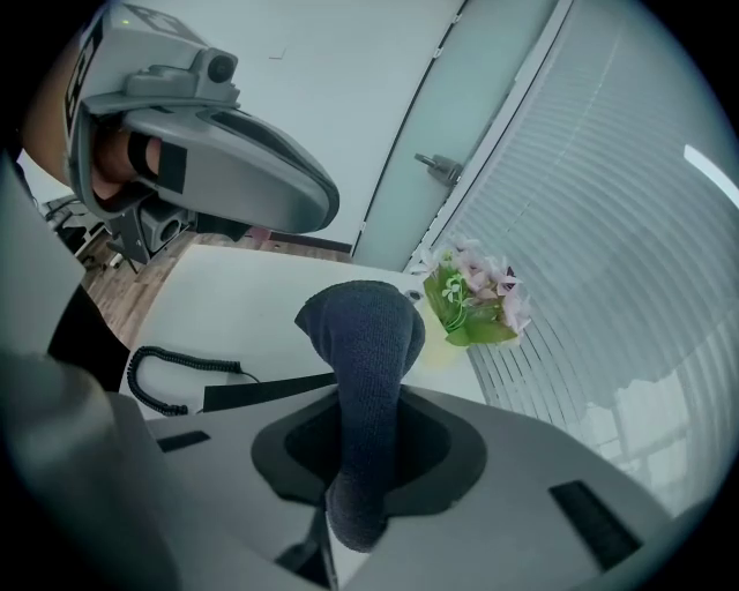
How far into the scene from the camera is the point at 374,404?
0.247ft

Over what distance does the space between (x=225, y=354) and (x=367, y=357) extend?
22.2 centimetres

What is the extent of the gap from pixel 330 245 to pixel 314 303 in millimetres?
1565

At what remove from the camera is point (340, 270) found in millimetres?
369

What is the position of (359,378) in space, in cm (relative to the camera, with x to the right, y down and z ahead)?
(-0.5, 4.0, 7.9)

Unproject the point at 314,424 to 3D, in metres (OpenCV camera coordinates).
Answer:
(-0.023, 0.054, 0.061)

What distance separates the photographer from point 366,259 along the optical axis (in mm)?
1251

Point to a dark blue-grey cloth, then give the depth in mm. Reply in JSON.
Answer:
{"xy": [365, 335], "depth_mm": 87}

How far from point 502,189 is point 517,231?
0.378ft

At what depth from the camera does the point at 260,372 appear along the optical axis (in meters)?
0.19

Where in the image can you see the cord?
[174, 354]

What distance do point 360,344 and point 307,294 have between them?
0.790ft

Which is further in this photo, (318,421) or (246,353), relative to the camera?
(246,353)

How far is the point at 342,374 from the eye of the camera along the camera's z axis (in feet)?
0.27

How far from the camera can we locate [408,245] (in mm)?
667

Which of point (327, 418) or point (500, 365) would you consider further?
point (500, 365)

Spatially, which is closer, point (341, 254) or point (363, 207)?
point (363, 207)

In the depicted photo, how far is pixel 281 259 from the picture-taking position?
33.0 cm

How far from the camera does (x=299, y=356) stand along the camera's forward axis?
227 millimetres
